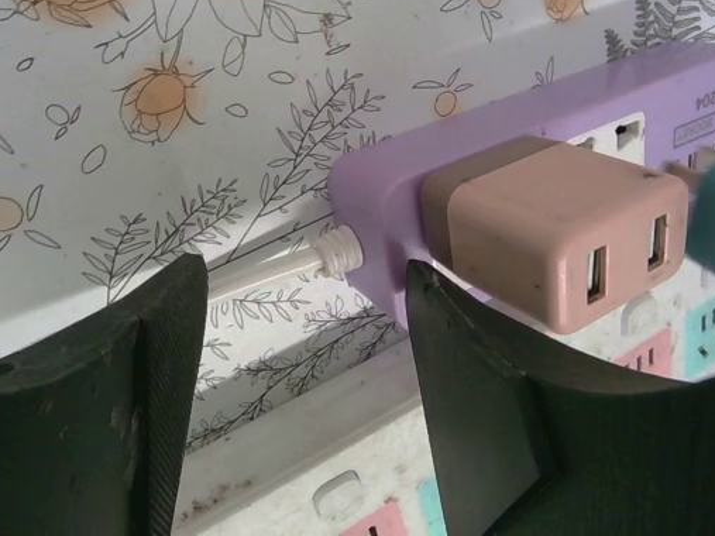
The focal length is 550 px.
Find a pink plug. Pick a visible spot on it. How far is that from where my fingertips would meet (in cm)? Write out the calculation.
Where the fingertips would meet: pixel (303, 268), depth ≈ 14.9 cm
Pink plug: pixel (552, 229), depth ≈ 10.7 cm
Forward = object depth − fingertip depth = 10.7 − 14.9 = -4.2 cm
Right of the fingertips ≈ 4.8 cm
Down from the fingertips ≈ -1.3 cm
Total distance = √(forward² + right² + down²) = √((-4.2)² + 4.8² + (-1.3)²) = 6.5 cm
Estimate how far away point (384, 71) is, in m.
0.167
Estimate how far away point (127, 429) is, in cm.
8.7
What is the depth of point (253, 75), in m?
0.152
